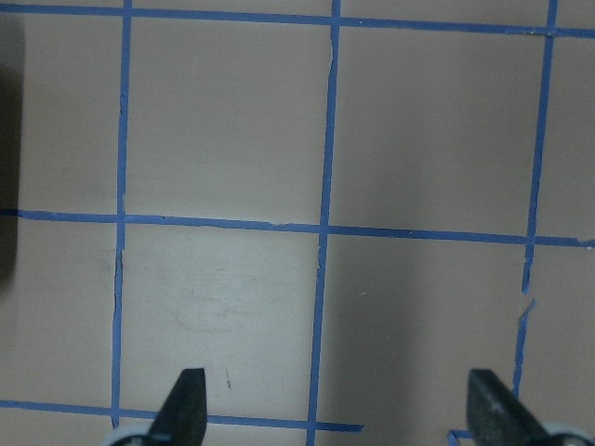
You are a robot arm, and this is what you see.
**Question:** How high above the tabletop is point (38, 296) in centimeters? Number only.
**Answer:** 0.0

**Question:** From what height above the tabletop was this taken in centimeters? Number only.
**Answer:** 50.4

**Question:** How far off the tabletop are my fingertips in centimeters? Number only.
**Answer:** 34.7

